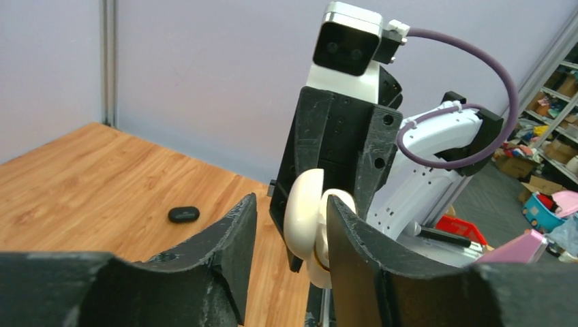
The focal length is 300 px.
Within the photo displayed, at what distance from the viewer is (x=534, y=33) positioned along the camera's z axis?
2.083ft

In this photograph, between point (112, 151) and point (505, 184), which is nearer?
point (112, 151)

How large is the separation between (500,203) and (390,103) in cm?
392.7

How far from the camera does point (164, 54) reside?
2.567 feet

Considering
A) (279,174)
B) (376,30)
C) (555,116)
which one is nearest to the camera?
(376,30)

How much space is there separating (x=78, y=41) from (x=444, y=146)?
828 mm

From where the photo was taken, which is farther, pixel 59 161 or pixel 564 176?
pixel 564 176

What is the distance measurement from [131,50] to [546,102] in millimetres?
5714

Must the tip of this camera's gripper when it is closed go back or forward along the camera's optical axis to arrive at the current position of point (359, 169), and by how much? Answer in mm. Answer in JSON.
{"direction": "forward", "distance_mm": 47}

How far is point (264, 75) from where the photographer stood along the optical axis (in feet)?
2.535

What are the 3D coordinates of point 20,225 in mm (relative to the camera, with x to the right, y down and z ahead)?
(-492, 106, 522)

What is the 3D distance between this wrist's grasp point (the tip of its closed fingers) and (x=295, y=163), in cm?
5.0

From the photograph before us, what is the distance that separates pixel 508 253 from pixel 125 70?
1.113 meters

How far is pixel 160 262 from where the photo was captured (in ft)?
0.220

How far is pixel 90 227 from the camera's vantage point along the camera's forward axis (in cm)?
56.6

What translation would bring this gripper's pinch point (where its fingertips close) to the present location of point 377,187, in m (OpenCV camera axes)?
(0.059, -0.003, 0.056)

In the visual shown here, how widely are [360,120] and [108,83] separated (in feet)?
2.828

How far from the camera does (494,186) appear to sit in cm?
381.2

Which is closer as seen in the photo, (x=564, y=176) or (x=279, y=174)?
(x=279, y=174)

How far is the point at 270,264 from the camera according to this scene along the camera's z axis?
62.8 cm

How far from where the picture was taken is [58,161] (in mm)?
676

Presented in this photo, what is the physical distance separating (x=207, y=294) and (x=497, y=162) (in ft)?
17.347

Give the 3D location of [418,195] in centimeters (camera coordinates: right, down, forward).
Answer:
(22.0, 5.2, 52.0)

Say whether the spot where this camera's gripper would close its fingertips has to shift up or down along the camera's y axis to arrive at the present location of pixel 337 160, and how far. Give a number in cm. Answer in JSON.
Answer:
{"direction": "up", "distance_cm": 2.2}

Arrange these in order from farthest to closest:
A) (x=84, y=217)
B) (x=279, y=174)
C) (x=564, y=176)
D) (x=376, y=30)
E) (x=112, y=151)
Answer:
1. (x=564, y=176)
2. (x=112, y=151)
3. (x=84, y=217)
4. (x=279, y=174)
5. (x=376, y=30)

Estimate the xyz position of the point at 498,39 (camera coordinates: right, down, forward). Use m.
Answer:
(0.456, -0.284, 0.650)

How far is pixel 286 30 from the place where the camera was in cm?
71.4
